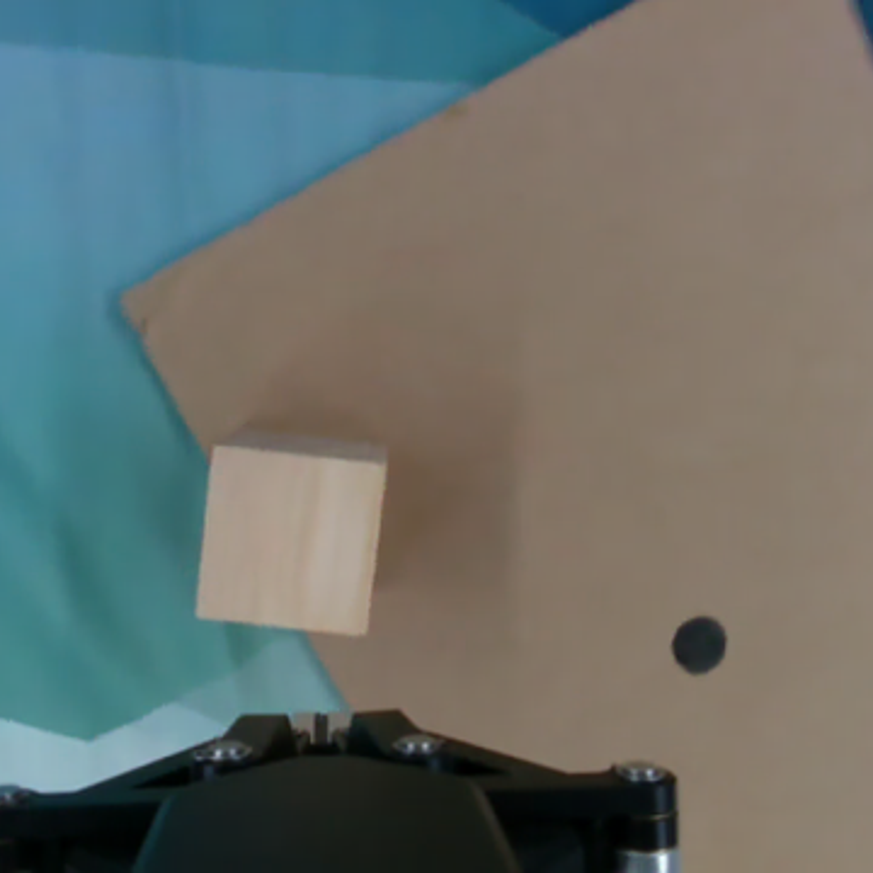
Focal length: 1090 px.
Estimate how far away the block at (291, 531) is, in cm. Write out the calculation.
Physical size ≈ 5.8 cm
Endpoints: (204, 522), (377, 541)
Size in pixels = √((377 − 204)² + (541 − 522)²) = 174 px
Depth = focal length × physical size / size in pixels = 1090 × 5.8 / 174 = 36.3 cm
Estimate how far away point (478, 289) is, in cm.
41.2
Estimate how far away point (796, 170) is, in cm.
40.4
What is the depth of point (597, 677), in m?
0.427
